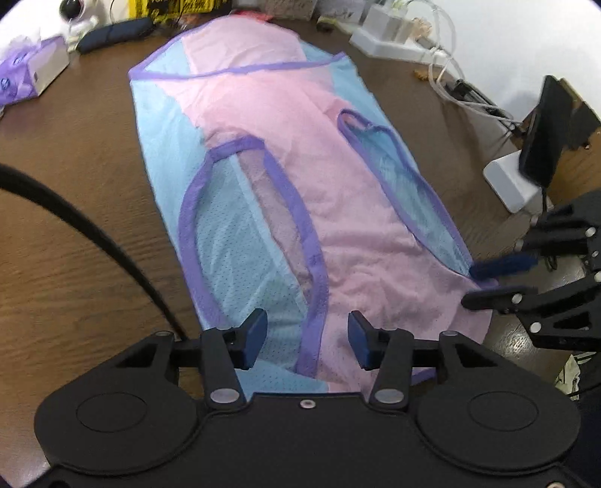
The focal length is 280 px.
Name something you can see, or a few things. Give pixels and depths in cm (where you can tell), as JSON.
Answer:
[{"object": "black phone", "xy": [543, 130]}, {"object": "mesh vest", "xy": [301, 181]}, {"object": "purple tissue box", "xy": [32, 70]}, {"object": "dark pouch", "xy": [113, 32]}, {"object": "white stand", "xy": [511, 184], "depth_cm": 28.6}]

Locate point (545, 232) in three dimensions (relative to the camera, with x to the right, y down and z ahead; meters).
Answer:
(0.202, -0.012, 0.176)

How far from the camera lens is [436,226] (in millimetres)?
255

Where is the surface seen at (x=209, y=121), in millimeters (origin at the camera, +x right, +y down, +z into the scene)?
(-94, -121, 243)

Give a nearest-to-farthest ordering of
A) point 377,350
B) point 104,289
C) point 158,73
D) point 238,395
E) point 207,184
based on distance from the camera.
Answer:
point 238,395 → point 377,350 → point 104,289 → point 207,184 → point 158,73

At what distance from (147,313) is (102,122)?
21.6 cm

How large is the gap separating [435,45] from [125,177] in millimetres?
594

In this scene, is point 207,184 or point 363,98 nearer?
point 207,184

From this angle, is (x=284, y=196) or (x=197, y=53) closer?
(x=284, y=196)

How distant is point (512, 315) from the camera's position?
0.774ft

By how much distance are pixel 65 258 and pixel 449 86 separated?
609 mm

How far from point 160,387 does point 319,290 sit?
0.478ft

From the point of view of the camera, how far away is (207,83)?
269 millimetres

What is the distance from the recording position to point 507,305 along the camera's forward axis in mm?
170

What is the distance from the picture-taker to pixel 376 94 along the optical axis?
0.335 metres

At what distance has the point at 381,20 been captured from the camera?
0.355m

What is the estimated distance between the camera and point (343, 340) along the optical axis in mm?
189

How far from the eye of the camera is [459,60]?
64.1cm
